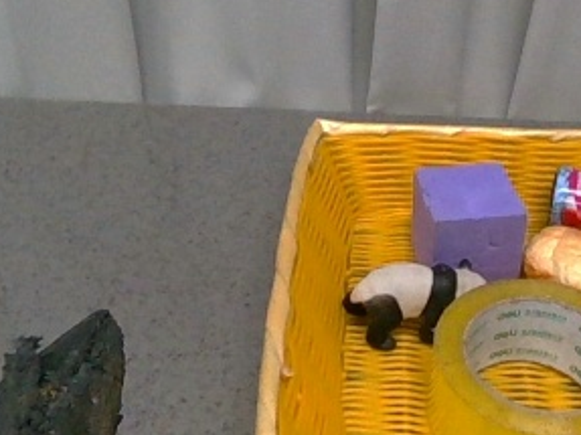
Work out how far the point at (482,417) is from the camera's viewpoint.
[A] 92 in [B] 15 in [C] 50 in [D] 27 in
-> [B]
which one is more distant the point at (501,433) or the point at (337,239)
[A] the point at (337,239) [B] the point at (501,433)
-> [A]
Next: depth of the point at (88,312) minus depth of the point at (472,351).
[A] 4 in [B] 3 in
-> [B]
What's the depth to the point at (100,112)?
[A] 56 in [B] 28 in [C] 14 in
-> [B]
